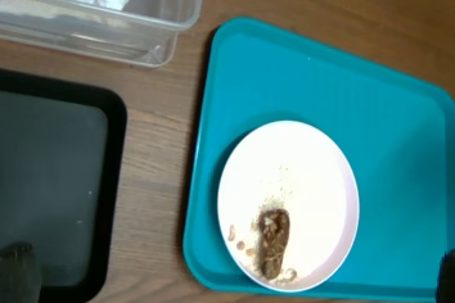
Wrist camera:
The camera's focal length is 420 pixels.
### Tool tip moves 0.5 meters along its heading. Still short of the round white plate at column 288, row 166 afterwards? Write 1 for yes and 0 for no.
0

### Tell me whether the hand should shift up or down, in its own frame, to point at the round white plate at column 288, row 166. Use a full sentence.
For pointing at the round white plate at column 288, row 166, the required vertical shift in the gripper's own frame is down.

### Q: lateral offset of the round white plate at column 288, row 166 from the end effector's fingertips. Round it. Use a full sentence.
Centering the tool tip on the round white plate at column 288, row 166 calls for a sideways translation of 0.05 meters to the right.

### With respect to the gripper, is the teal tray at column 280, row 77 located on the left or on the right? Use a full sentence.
Measured against the claw, the teal tray lies right.

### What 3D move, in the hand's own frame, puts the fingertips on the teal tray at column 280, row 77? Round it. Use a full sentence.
In the gripper's own frame, the offset from the fingertips to the teal tray at column 280, row 77 is 0.05 meters to the right, 0.11 meters down and 0.41 meters forward.

